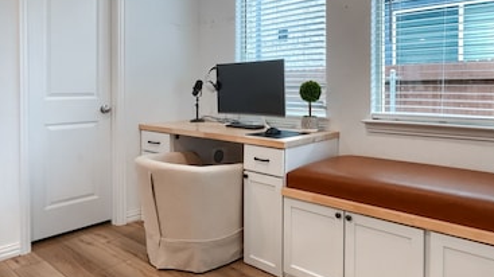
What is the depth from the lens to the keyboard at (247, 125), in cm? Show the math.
Opposite edges: (226, 123), (264, 128)
Actual size parallel to the image plane ≈ 30.3 cm
Size in the image = sqrt((264 - 226)^2 + (128 - 123)^2) = 38 px
Focal length ≈ 380 px
Depth = focal length * actual size / size in the image = 380 * 30.3 / 38 = 303.0 cm
